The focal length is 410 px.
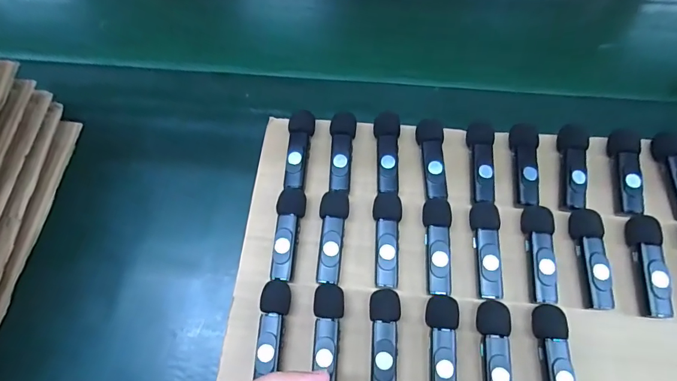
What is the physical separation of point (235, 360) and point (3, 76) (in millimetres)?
256

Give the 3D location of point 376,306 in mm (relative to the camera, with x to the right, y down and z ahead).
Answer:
(24, 74, 259)

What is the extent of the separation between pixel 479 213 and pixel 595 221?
74 mm

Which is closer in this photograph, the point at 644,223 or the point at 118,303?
the point at 644,223

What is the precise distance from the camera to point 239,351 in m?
0.255

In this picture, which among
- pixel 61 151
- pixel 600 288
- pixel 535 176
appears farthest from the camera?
pixel 61 151

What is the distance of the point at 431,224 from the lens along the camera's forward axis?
274mm

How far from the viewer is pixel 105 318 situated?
307 mm

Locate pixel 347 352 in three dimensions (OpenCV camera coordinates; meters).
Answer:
(0.006, 0.103, 0.260)

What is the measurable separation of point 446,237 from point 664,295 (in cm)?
13.4

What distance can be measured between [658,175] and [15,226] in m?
0.471

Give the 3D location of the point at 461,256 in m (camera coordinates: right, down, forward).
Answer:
(0.084, 0.045, 0.281)

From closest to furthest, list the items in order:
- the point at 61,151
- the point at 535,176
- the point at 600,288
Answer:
the point at 600,288, the point at 535,176, the point at 61,151

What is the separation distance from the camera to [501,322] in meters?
0.251

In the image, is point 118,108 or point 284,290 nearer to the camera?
point 284,290

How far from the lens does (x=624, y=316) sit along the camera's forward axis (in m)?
0.258

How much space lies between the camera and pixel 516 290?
0.891ft

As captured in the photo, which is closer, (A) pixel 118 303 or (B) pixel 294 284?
(B) pixel 294 284

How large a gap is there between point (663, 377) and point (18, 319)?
43.8cm

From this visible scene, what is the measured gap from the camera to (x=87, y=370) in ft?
0.959

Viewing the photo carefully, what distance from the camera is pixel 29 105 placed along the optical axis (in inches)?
12.22

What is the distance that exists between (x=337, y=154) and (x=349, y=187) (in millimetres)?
25

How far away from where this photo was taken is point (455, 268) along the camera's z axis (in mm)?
279
